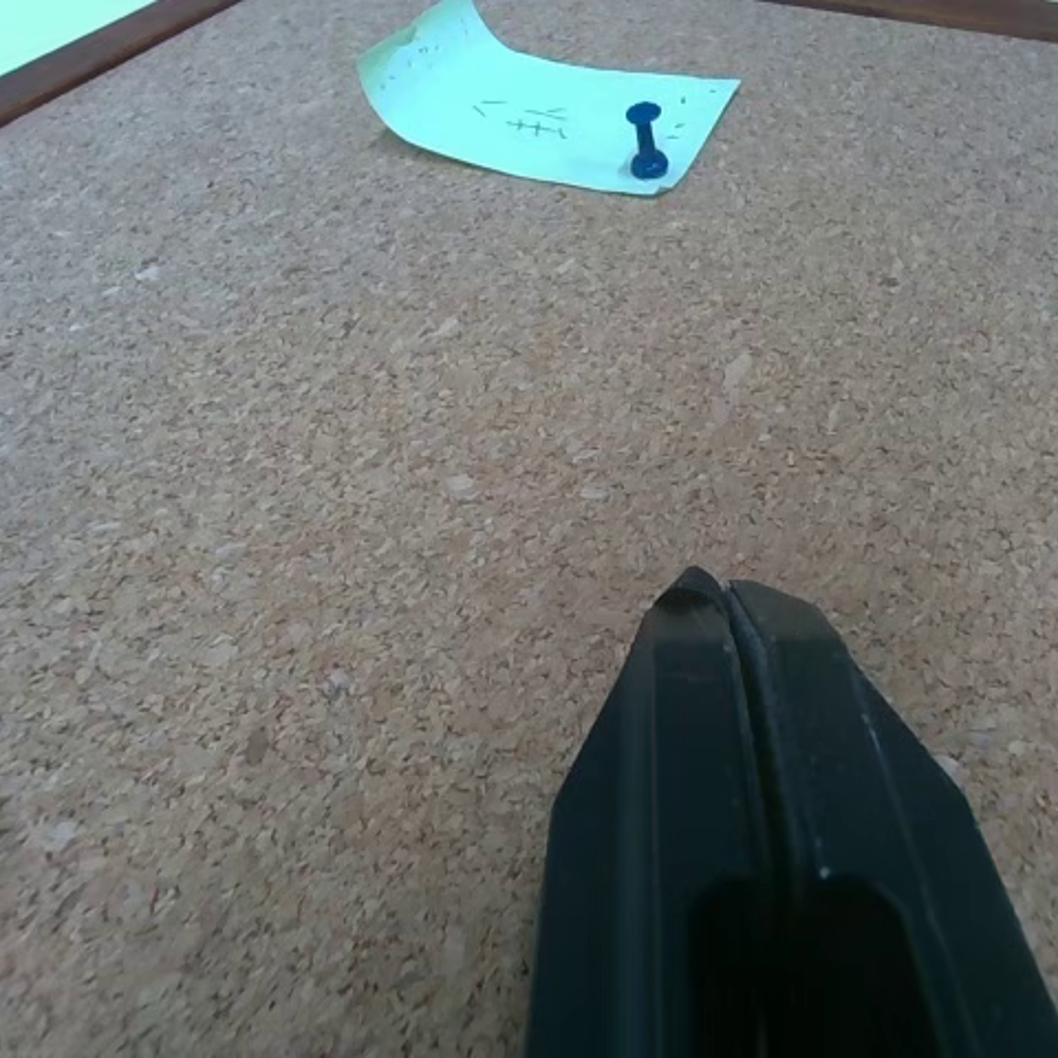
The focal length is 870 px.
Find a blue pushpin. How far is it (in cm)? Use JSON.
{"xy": [649, 164], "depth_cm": 17.3}
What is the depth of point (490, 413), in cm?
13.2
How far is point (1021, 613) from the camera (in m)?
0.107
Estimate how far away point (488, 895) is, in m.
0.088
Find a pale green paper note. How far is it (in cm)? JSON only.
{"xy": [463, 98], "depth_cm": 19.8}
